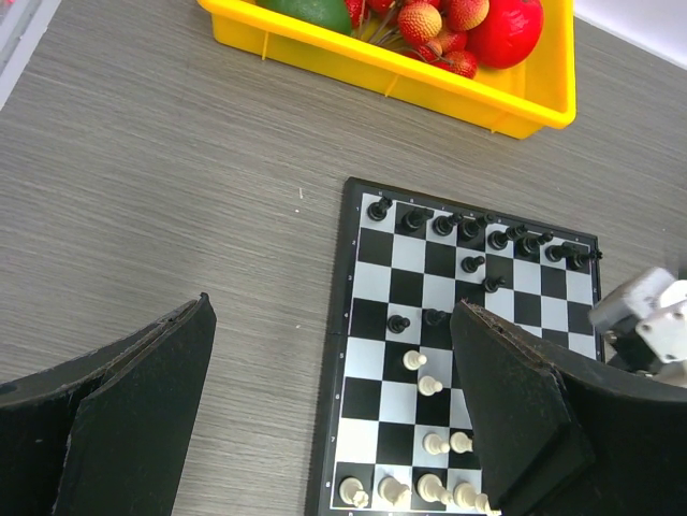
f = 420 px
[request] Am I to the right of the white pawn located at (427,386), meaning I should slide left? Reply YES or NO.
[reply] NO.
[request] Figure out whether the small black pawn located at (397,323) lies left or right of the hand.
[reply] Right.
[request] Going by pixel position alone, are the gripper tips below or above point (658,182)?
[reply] Below.
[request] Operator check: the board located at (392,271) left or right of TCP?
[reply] Right.
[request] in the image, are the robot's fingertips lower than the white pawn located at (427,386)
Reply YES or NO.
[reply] NO.
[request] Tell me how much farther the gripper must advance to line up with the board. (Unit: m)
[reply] ~0.145 m.
